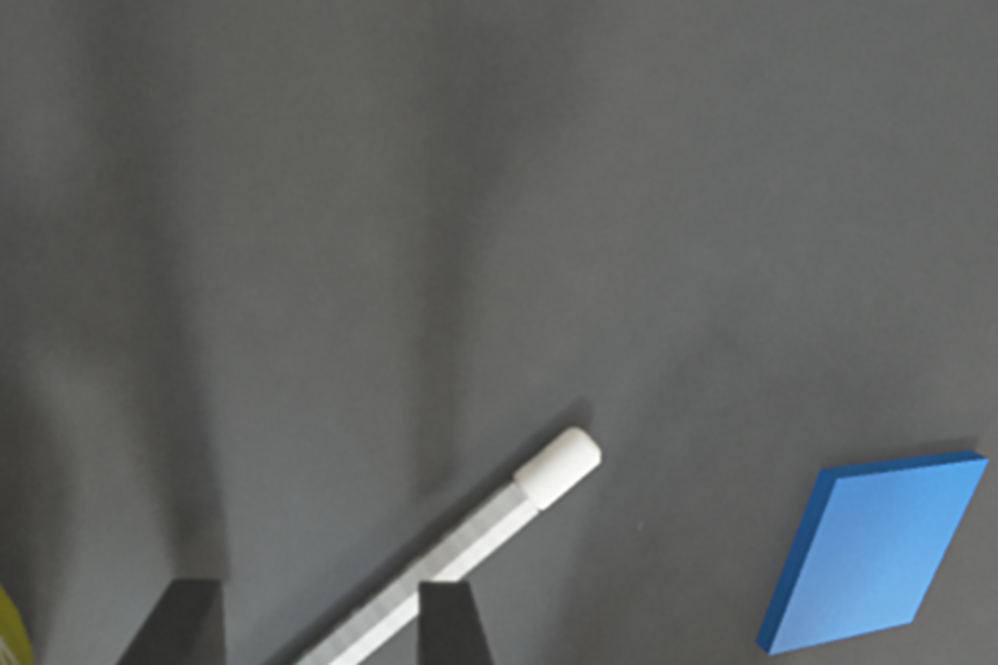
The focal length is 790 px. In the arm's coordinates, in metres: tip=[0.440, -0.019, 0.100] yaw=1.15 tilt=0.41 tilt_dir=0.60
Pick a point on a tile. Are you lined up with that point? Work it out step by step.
Tile: at (867, 548)
Spot straight below the gripper: (298, 570)
Error right in the image ~ 0.129 m
Error up in the image ~ -0.027 m, ignoring height (the point only appears above the landing spot because of the viewpoint)
Image right, in the arm's axes = (cos(yaw), sin(yaw)) = (cos(1.15), sin(1.15)) = (0.408, 0.913)
Image up, in the arm's axes = (-sin(yaw), cos(yaw)) = (-0.913, 0.408)
Move = error right * image right + error up * image up = 0.129 * (0.408, 0.913) + (-0.027) * (-0.913, 0.408) = (0.077, 0.107) m
Goal = tip + move = (0.440, -0.019) + (0.077, 0.107) = (0.517, 0.088) m
Distance to move = sqrt(0.077**2 + 0.107**2) = 0.132 m
Lined up (within 0.02 m)? 0.132 >= 0.02, so no
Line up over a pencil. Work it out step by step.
Pencil: at (389, 609)
Spot straight below the gripper: (298, 570)
Error right in the image ~ 0.013 m
Error up in the image ~ -0.007 m
Image right, in the arm's axes = (cos(yaw), sin(yaw)) = (cos(1.15), sin(1.15)) = (0.408, 0.913)
Image up, in the arm's axes = (-sin(yaw), cos(yaw)) = (-0.913, 0.408)
Move = error right * image right + error up * image up = 0.013 * (0.408, 0.913) + (-0.007) * (-0.913, 0.408) = (0.012, 0.009) m
Goal = tip + move = (0.440, -0.019) + (0.012, 0.009) = (0.452, -0.010) m
Distance to move = sqrt(0.012**2 + 0.009**2) = 0.015 m
Already lined up (within 0.02 m)? 0.015 < 0.02, so yes
